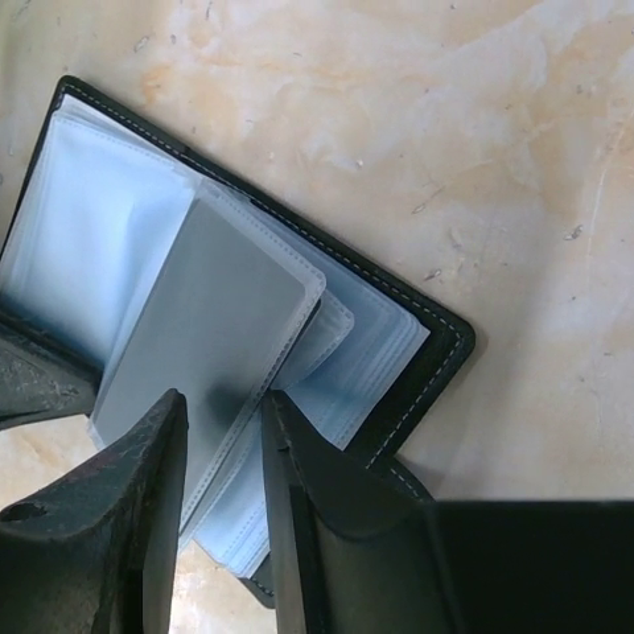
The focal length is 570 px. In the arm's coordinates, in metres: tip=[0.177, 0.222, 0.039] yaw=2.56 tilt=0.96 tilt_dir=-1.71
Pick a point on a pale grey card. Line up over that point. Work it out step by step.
Pale grey card: at (209, 317)
Going straight down, the gripper lands at: (243, 394)
Offset right in the image: about -0.012 m
Offset up in the image: about 0.021 m
Image right, in the arm's axes = (cos(yaw), sin(yaw)) = (cos(2.56), sin(2.56)) = (-0.836, 0.549)
Image up, in the arm's axes = (-sin(yaw), cos(yaw)) = (-0.549, -0.836)
Move = offset right * image right + offset up * image up = -0.012 * (-0.836, 0.549) + 0.021 * (-0.549, -0.836) = (-0.001, -0.024) m
Goal = tip + move = (0.177, 0.222) + (-0.001, -0.024) = (0.176, 0.198) m
Distance to move = sqrt((-0.001)^2 + (-0.024)^2) = 0.024 m
Lined up before moving (within 0.02 m)? 0.024 >= 0.02, so no
